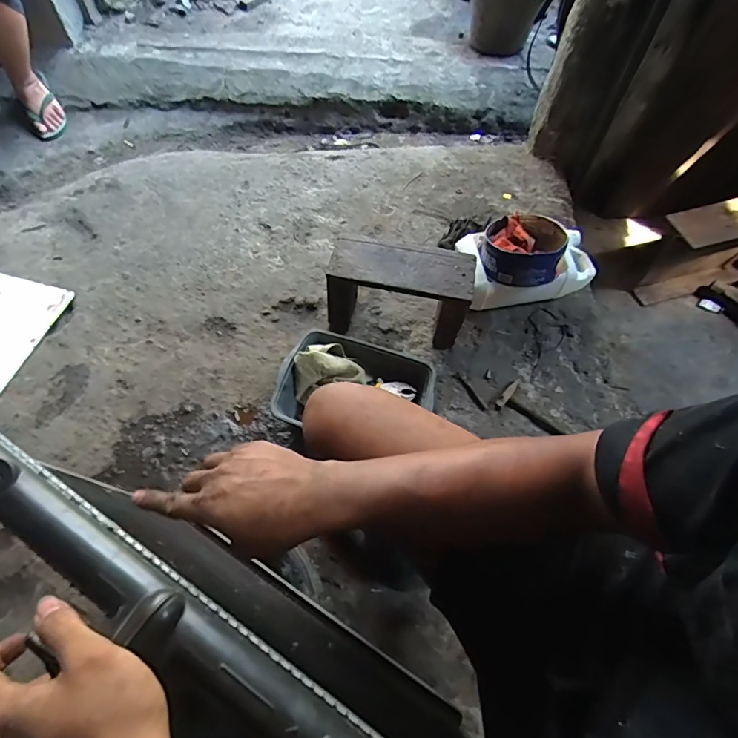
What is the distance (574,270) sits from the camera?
3.531ft

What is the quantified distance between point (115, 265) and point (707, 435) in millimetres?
1343

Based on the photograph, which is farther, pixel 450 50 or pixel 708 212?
pixel 450 50

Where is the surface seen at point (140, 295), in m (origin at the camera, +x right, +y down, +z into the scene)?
(-0.602, -0.192, 1.163)

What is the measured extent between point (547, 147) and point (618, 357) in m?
0.629

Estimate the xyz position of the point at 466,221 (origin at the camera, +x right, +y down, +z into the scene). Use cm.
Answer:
(25.4, -38.8, 120.6)

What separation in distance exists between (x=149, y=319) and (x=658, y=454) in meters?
1.129

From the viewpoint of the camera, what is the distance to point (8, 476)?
344 mm

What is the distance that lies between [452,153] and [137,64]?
3.848ft

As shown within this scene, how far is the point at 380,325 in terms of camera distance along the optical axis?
43.87 inches

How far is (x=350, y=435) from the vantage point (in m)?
0.472

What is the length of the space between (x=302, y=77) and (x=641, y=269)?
1309mm

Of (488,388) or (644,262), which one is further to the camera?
(644,262)

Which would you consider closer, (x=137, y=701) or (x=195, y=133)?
(x=137, y=701)

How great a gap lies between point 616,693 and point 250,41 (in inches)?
79.78

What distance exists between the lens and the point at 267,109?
160.0cm

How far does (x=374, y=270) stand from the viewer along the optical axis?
3.127 feet

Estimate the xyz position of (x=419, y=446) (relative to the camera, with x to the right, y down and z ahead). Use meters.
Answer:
(0.051, 0.080, 0.466)

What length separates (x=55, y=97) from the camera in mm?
1526

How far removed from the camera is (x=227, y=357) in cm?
108.2

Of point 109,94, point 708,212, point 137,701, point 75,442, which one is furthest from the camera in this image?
point 109,94

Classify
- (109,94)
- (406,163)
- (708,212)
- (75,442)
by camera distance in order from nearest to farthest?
1. (75,442)
2. (708,212)
3. (406,163)
4. (109,94)

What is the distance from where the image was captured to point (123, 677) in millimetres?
244
